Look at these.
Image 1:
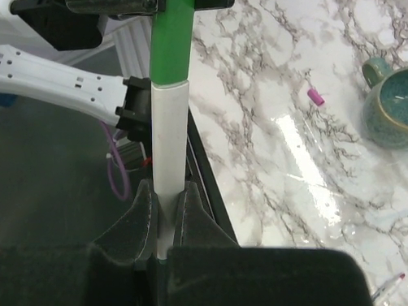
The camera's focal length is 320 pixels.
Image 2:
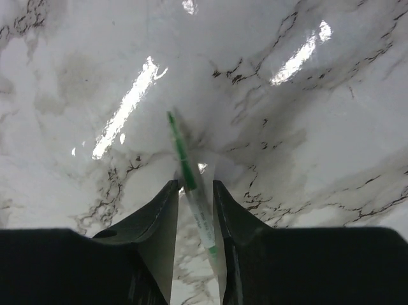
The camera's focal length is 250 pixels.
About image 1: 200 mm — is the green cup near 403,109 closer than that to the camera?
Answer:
no
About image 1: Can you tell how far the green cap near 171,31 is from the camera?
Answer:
88 mm.
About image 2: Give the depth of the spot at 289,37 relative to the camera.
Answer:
Close to 109 mm.
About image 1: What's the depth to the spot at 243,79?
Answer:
Close to 583 mm.
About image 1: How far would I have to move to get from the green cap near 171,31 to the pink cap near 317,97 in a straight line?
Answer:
Roughly 487 mm in a straight line.
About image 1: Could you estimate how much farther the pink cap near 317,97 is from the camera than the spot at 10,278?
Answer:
It's 500 mm deeper.
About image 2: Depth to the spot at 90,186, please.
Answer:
159 mm or so.
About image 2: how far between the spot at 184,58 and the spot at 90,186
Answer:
It's about 101 mm.
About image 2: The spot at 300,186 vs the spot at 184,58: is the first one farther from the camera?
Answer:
yes
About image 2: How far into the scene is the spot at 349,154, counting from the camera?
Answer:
Roughly 135 mm.
